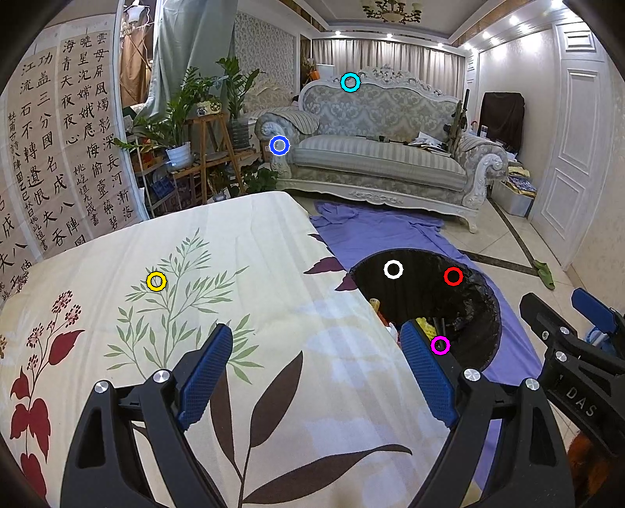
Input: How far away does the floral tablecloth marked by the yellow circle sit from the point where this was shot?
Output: 266 millimeters
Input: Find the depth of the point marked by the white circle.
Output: 431 millimeters
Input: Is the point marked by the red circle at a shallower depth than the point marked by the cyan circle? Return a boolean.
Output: true
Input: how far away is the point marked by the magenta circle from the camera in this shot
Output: 381 millimeters
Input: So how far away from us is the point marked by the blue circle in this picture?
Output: 1601 millimeters
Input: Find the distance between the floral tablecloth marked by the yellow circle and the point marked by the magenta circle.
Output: 475 millimeters
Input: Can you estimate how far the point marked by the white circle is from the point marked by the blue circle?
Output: 1516 millimeters
